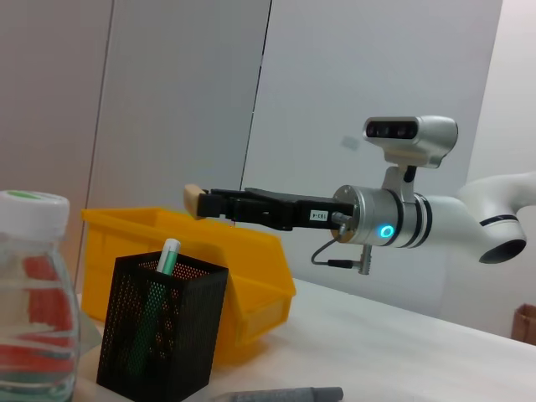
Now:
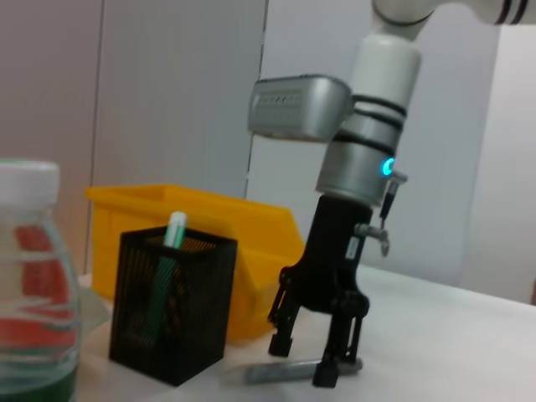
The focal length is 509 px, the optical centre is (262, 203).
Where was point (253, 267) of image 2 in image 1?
[241, 294]
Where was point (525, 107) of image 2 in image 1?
[511, 143]
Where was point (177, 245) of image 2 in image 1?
[169, 272]
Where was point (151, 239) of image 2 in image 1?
[144, 264]
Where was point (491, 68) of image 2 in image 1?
[477, 109]
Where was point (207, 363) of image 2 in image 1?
[193, 390]
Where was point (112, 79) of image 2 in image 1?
[112, 104]
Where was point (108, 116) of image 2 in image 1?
[106, 139]
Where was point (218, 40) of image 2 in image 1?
[216, 69]
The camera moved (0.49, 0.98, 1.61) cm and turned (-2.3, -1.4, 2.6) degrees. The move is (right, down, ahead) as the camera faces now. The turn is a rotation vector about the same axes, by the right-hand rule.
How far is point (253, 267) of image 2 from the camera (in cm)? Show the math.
In image 1: (241, 294)
Lens distortion: small
With the camera's turn undone = (241, 294) rotated by (2.3, 1.4, -2.6) degrees = (257, 274)
Parallax in y = 274 - 267 = 7 px, too small to triangulate
Estimated depth ≈ 61.3 cm
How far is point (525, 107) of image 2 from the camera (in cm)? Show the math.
In image 1: (511, 143)
Lens distortion: small
With the camera's turn undone = (511, 143) rotated by (2.3, 1.4, -2.6) degrees = (525, 110)
Parallax in y = 110 - 107 = 3 px, too small to triangulate
Estimated depth ≈ 247.4 cm
